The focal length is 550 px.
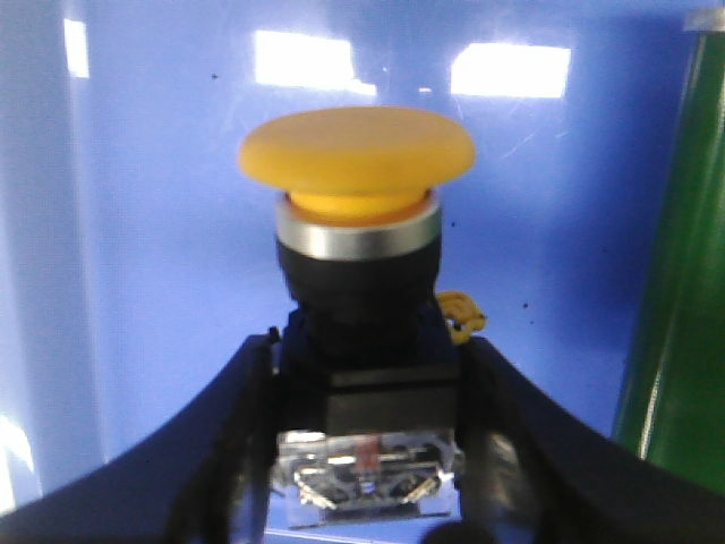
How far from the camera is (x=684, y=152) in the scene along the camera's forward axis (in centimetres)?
13.9

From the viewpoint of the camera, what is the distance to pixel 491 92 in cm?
18.9

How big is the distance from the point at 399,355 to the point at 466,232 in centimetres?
10.8

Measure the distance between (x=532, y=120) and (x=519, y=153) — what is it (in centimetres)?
1.2

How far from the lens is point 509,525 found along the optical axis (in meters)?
0.09

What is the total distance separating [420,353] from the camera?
108 millimetres

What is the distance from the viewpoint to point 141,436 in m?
0.25

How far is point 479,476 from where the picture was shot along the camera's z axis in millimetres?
102

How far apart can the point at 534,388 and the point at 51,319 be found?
0.657 ft

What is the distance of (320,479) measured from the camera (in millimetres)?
112

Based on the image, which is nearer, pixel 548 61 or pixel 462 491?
pixel 462 491

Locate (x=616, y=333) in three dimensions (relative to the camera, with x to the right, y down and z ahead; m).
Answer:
(0.096, 0.033, 0.211)

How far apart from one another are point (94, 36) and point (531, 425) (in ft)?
0.63

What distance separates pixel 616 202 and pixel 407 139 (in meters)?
0.13

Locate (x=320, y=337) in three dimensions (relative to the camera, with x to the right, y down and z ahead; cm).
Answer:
(-0.8, 1.7, 10.5)

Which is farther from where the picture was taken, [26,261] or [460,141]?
[26,261]

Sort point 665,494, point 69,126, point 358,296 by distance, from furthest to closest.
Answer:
point 69,126 > point 358,296 > point 665,494

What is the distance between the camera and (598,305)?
209 millimetres

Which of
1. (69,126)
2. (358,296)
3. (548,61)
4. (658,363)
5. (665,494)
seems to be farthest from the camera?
(69,126)

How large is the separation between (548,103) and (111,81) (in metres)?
0.15

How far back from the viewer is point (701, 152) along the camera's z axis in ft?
0.44

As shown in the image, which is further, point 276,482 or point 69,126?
point 69,126

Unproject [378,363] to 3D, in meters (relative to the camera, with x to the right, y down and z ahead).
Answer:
(0.003, 0.022, 0.105)
